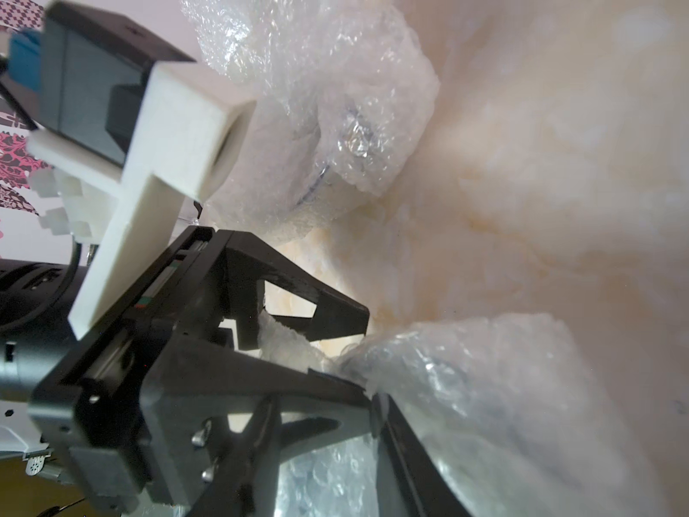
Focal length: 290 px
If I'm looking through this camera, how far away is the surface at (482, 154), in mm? The depth is 149 mm.
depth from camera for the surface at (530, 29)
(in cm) Approximately 14.1 cm.
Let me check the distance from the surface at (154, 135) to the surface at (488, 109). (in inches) 5.9 in or so.
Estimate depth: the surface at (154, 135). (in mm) The surface at (154, 135) sits about 73 mm away.
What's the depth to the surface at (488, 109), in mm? Close to 150 mm.
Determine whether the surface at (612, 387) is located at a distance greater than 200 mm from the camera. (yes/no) no
